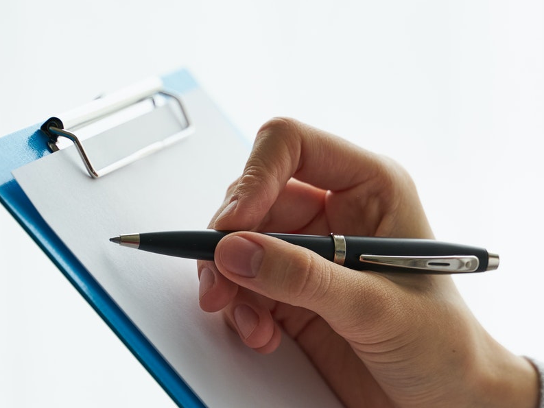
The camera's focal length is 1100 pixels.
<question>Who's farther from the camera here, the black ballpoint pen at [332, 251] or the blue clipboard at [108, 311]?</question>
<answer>black ballpoint pen</answer>
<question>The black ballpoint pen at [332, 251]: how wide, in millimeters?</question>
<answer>10</answer>
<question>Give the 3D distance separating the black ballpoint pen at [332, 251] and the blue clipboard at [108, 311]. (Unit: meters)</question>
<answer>0.092</answer>
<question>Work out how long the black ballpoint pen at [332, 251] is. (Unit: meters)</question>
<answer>0.144</answer>
